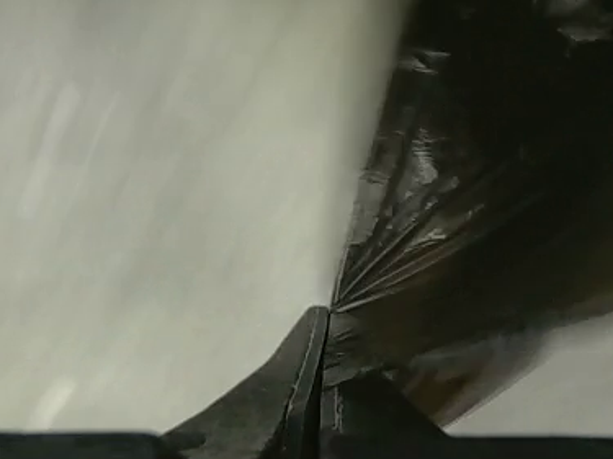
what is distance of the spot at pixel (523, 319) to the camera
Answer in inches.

approx. 9.2 inches

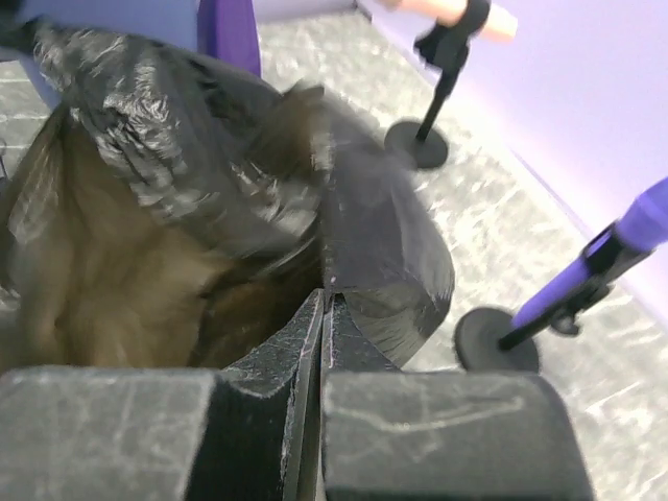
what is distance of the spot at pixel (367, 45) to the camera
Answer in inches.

approx. 32.5 inches

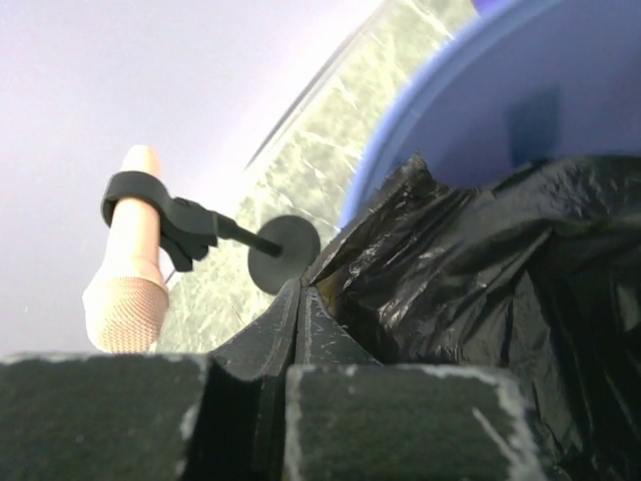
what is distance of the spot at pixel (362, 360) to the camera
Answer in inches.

approx. 3.1 inches

